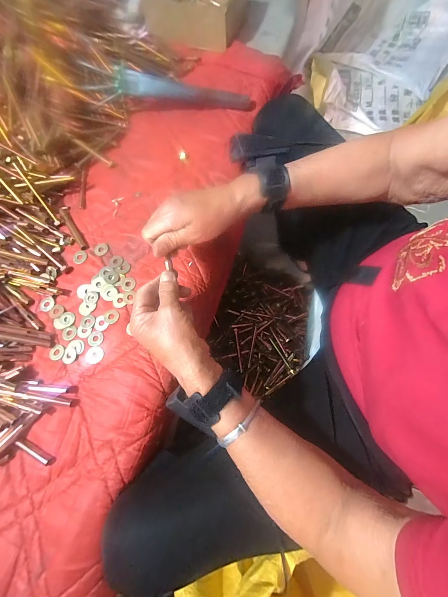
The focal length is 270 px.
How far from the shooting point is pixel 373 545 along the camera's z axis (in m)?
0.21

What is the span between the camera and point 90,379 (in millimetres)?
362

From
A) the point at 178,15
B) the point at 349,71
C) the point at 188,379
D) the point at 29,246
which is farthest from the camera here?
the point at 349,71

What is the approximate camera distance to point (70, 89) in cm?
48.2

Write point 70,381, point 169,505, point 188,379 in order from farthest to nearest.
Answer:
point 70,381
point 169,505
point 188,379

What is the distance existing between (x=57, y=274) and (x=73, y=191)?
0.17 metres

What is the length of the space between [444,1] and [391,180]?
136.1 cm

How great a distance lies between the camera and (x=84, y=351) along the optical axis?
377mm

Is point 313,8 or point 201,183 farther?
point 313,8

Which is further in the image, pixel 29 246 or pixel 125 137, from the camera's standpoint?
pixel 125 137

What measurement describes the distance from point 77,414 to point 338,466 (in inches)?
12.54

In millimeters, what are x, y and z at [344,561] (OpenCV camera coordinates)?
(99, 216, 222)

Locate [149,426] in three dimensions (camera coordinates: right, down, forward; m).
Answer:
(-0.095, 0.163, 0.344)

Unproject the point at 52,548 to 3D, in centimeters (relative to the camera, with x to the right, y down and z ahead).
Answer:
(-19.0, 27.6, 29.9)

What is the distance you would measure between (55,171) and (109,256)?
17.6 cm

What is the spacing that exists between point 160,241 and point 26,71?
448mm

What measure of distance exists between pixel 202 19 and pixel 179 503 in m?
0.83

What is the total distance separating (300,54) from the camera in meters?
0.97

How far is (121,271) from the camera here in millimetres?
413

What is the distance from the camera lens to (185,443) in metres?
0.37

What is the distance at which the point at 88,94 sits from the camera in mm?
488

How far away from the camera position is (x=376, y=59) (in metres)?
1.12

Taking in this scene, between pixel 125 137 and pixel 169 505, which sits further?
pixel 125 137
